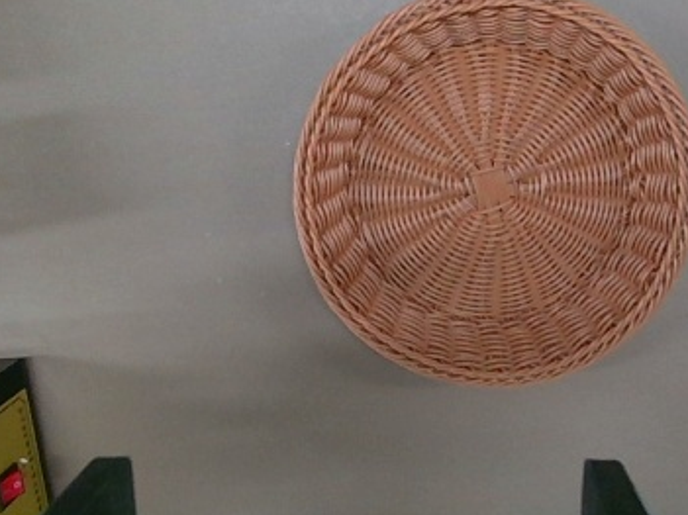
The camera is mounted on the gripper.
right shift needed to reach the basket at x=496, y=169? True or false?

True

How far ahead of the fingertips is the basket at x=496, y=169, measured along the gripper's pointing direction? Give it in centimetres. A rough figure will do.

43 cm

